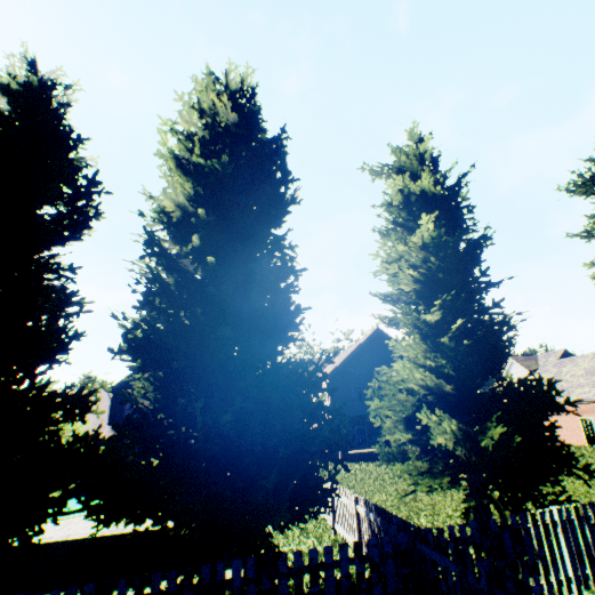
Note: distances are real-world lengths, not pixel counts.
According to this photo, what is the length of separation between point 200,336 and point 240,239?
245 cm

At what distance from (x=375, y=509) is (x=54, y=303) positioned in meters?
8.31

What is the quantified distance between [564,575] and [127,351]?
852 centimetres

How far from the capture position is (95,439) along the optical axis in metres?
7.49

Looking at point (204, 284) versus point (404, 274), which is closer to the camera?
point (204, 284)

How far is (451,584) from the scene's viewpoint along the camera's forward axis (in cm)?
471

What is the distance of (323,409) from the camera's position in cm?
791

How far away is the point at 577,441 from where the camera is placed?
1167 inches

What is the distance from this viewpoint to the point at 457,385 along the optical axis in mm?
9247

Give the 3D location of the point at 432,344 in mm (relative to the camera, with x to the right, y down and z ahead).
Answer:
(3830, 1322, 10175)

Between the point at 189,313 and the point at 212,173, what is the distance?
117 inches

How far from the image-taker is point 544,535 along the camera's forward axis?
240 inches

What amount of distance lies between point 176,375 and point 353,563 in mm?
4162

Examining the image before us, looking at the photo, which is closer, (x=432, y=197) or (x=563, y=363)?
(x=432, y=197)

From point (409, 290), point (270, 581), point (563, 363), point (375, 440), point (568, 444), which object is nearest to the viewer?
point (270, 581)

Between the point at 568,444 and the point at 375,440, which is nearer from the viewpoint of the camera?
the point at 568,444

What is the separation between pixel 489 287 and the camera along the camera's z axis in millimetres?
10096

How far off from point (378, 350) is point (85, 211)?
29.2 m

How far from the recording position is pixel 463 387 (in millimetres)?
9247

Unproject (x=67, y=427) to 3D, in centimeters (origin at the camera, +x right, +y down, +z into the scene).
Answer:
(-545, 309, 915)

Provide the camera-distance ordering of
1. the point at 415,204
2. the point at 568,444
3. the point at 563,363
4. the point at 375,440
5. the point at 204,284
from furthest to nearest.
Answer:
the point at 563,363 → the point at 375,440 → the point at 415,204 → the point at 568,444 → the point at 204,284

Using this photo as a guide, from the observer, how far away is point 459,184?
457 inches

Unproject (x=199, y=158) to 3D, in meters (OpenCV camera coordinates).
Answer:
(-2.16, -3.10, 8.18)
